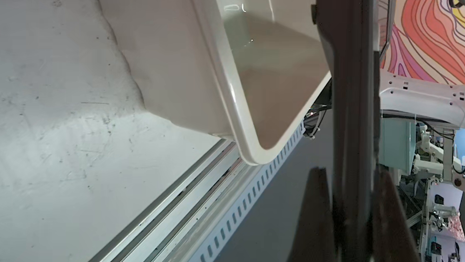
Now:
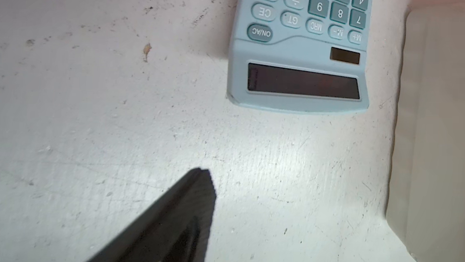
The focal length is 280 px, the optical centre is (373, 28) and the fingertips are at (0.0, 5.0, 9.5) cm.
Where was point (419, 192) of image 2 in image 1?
[156, 70]
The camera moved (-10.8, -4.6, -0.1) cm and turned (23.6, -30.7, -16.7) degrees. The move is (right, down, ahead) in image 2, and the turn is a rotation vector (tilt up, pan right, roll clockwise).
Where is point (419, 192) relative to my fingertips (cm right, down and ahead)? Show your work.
Same point in image 1: (156, 70)
Lens distortion: small
Corrected for the turn = (156, 70) rotated by (-23.6, 30.7, 16.7) degrees = (310, 139)
Shift in x = 310 - 419 = -109 px
Pixels from centre = 310 - 373 = -63 px
Depth = (focal length · move right - pixels from centre · move ahead) / shift = (280 · (-10.8) - (-63) · (-0.1)) / (-109) = (-3024 - 6.3) / (-109) = -3030.3 / (-109) = 27.8 cm
Right of the camera ≈ 4.5 cm
Down from the camera ≈ 15.2 cm
From the fingertips = (right, down, depth) - fingertips = (4.5, 15.2, 27.8) - (0.0, 5.0, 9.5) = (4.5, 10.2, 18.3) cm
Would closing now pinch that exact spot? no
